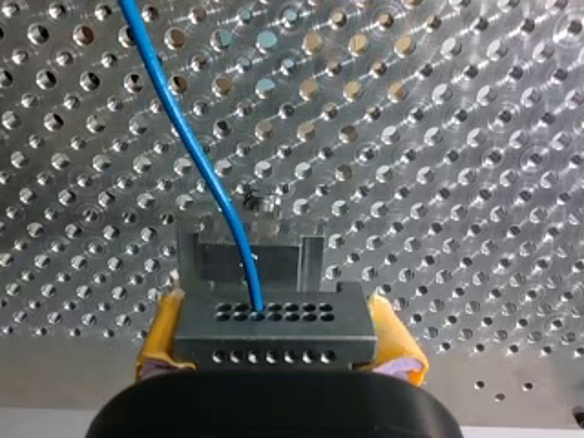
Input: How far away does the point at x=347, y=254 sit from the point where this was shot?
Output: 29.9 cm
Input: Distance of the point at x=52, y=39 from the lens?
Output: 24.1 cm
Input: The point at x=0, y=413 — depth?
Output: 35.8 cm
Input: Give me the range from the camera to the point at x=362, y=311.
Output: 11.7 cm
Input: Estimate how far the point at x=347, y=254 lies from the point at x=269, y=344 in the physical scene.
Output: 19.4 cm
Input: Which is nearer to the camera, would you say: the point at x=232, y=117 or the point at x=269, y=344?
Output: the point at x=269, y=344
